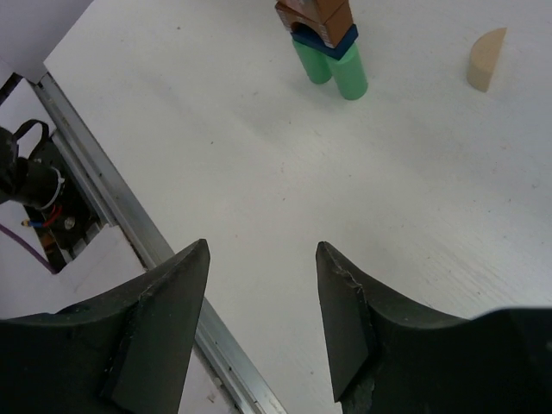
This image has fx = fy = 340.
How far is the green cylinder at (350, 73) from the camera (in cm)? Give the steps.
True span ~ 2.7 cm
Endpoints: (335, 80), (362, 68)
Span in pixels = sqrt((362 - 335)**2 + (80 - 68)**2) = 30 px
Depth = focal length * true span / span in pixels = 340 * 2.7 / 30 = 30.6 cm
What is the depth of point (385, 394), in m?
0.067
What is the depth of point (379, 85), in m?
0.348
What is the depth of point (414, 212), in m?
0.302
